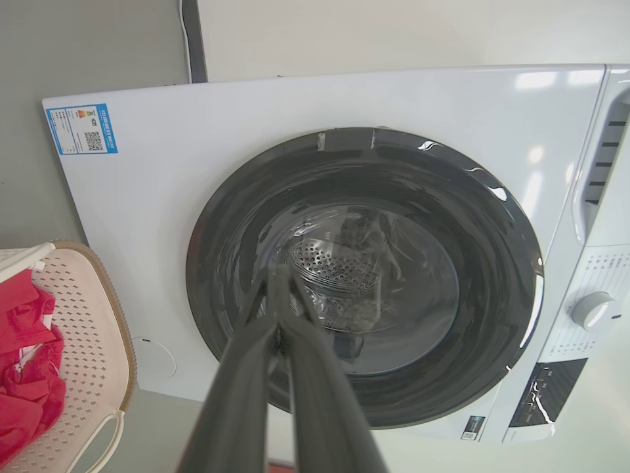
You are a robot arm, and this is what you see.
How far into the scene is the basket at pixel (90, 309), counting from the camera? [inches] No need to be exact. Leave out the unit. 17
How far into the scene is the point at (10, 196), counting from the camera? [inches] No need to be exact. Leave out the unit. 16
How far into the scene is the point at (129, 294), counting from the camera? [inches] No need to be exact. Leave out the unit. 21
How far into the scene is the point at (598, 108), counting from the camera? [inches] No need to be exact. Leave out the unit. 15
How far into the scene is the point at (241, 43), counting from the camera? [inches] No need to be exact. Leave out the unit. 31
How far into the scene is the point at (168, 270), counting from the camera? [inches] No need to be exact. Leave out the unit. 20
